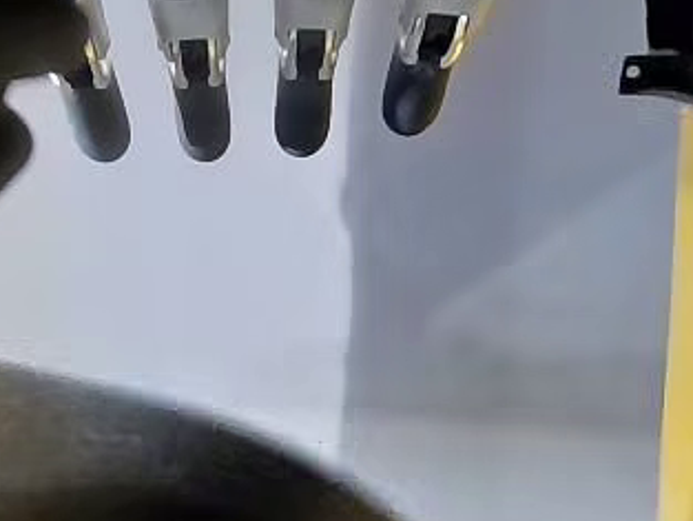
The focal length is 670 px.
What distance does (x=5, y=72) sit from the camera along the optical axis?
6.1 centimetres

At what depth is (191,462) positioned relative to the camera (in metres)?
0.115

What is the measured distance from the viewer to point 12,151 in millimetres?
69

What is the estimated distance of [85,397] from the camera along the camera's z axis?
140 millimetres

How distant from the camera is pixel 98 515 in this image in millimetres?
109

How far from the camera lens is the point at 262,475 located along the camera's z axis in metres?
0.114

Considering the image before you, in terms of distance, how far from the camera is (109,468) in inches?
4.49

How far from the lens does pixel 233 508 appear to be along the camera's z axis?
10.8cm

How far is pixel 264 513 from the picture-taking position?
0.108 metres
